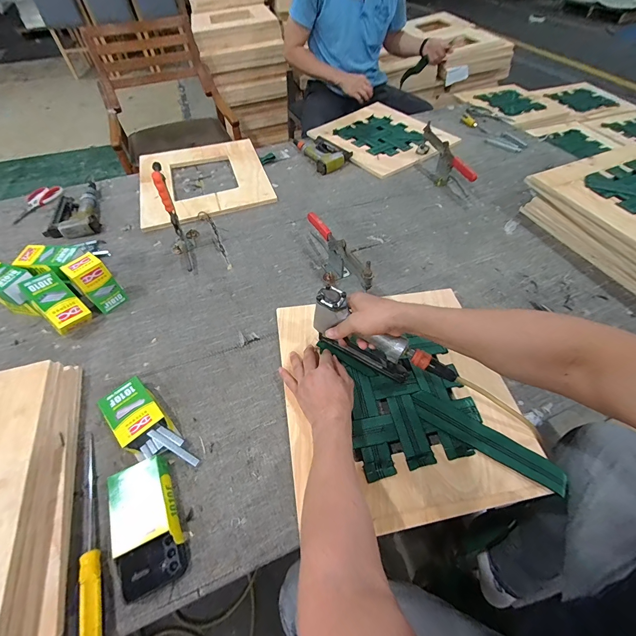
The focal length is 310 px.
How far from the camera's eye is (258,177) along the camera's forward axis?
3.333 feet

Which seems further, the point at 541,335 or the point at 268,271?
the point at 268,271

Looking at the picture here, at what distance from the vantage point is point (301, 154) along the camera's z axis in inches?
44.52

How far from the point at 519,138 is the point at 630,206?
0.584 m

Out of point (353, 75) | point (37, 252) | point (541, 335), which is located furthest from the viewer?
point (353, 75)

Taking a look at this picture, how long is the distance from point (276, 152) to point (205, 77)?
80.0 cm

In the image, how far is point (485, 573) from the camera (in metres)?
0.720

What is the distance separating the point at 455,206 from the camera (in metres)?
0.930

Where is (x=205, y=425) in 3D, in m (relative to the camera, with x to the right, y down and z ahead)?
(-0.200, 0.191, 0.548)

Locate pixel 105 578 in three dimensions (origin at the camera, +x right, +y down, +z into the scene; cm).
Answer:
(-29.1, 35.6, 42.1)

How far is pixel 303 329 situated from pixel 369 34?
1.380 metres

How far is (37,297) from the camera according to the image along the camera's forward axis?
630 millimetres

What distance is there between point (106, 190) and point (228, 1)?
145.7 cm

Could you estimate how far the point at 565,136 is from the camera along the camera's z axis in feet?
4.908

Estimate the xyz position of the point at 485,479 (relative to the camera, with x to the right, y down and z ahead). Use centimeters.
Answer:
(25.9, 25.1, 47.7)

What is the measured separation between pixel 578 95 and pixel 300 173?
174.9 cm

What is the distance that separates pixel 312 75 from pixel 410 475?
1625 mm

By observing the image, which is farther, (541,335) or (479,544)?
(479,544)

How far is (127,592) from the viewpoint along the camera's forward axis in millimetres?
399

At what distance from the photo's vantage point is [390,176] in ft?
3.422

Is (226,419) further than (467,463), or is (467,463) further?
(226,419)

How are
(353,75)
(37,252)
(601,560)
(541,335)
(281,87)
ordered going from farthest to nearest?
(281,87), (353,75), (37,252), (601,560), (541,335)

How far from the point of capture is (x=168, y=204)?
731 millimetres
